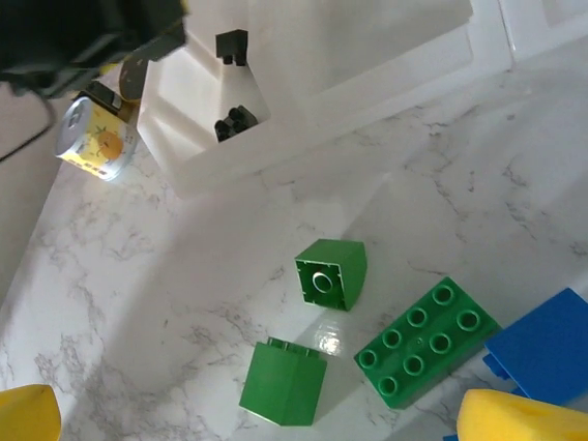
If the green brick at (433,339) were nudged slightly rightward in the image, would it get farther sideways from the blue plastic brick at (540,352)? Answer: No.
From the point of view of a person staring straight into this camera, is the blue plastic brick at (540,352) toward their right or left? Answer: Left.
